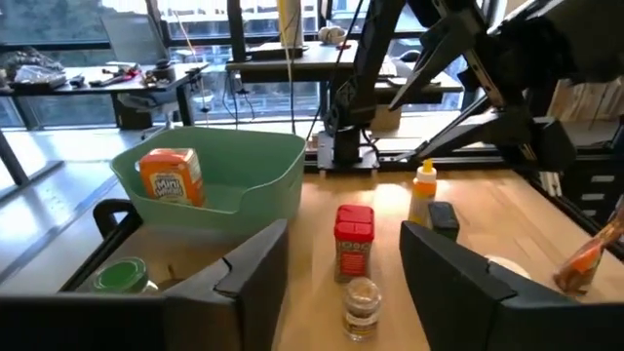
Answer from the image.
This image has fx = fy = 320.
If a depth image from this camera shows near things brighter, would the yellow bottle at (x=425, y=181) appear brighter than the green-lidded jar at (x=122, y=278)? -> no
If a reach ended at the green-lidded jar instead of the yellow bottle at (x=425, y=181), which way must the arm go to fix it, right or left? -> right
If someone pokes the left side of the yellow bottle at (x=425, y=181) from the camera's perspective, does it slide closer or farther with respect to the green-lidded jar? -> farther
